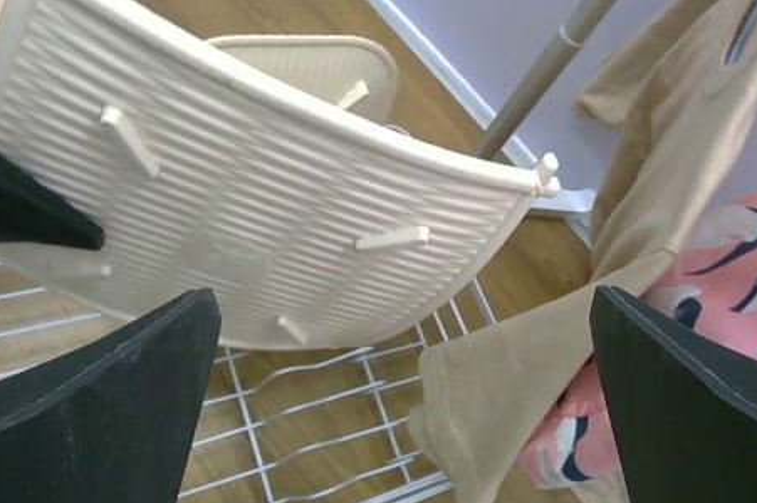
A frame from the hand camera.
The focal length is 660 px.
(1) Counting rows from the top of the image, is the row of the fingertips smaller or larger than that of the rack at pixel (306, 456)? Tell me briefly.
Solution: The row number is smaller for the fingertips.
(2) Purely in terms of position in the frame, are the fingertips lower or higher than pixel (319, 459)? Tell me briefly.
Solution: The fingertips are higher in the frame.
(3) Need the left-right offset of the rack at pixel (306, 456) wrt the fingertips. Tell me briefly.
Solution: Probably 9.1 cm left.
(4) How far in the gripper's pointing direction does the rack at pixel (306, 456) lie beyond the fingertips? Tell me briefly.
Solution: Around 11.4 cm forward.
